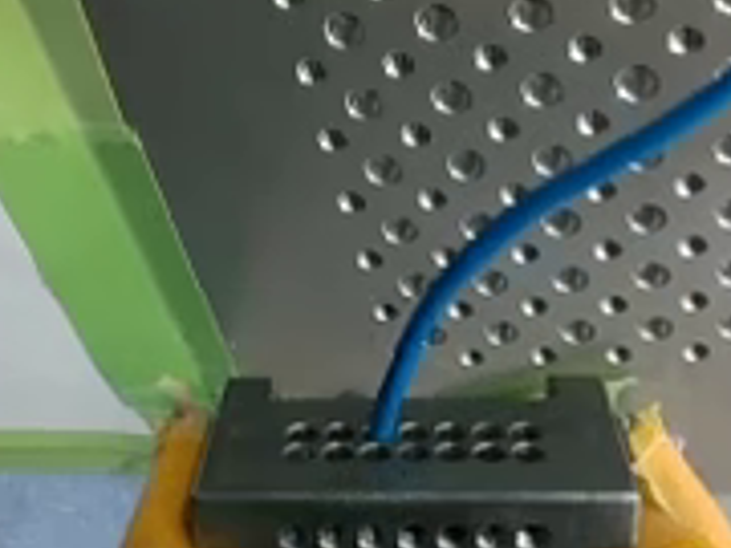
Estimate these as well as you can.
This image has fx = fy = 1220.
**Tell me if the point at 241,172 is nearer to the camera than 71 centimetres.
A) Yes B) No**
A) Yes

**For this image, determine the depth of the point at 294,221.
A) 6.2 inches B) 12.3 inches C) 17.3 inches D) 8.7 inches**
B) 12.3 inches

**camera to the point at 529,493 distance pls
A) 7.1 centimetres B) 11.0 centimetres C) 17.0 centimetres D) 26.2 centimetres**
B) 11.0 centimetres

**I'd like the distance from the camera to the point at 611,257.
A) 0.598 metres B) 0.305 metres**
B) 0.305 metres

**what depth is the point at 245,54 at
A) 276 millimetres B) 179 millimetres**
A) 276 millimetres

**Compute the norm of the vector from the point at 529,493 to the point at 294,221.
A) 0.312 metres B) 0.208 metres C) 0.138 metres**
B) 0.208 metres

